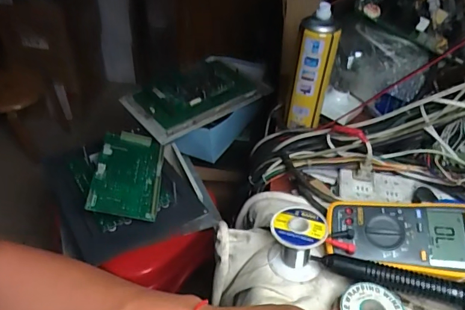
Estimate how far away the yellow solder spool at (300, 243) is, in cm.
48.9
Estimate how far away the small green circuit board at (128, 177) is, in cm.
75.2
